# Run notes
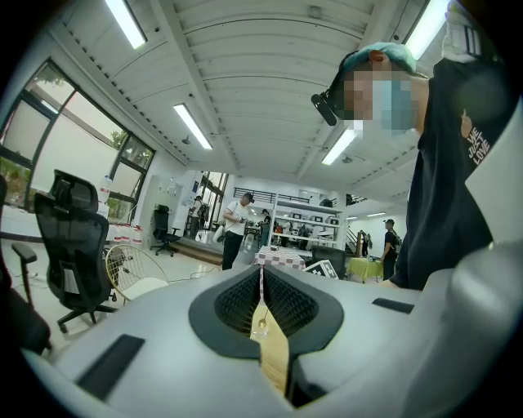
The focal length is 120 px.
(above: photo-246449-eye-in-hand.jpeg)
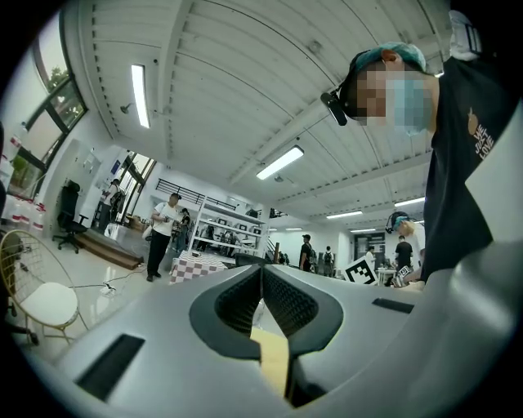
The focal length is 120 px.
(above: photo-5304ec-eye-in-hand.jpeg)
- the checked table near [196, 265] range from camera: 132 centimetres
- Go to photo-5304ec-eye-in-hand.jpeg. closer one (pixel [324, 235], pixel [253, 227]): pixel [253, 227]
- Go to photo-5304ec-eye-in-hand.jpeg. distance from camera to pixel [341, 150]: 204 centimetres
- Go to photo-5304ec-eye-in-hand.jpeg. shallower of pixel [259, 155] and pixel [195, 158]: pixel [259, 155]
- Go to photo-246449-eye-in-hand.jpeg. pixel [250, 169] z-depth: 413 centimetres
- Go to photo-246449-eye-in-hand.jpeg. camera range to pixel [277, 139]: 245 centimetres
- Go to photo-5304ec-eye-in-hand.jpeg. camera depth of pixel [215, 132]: 218 centimetres
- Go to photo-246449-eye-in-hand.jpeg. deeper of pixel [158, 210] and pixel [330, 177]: pixel [330, 177]
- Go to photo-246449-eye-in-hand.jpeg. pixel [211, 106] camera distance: 172 centimetres
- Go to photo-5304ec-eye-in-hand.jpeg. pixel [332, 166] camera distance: 250 centimetres
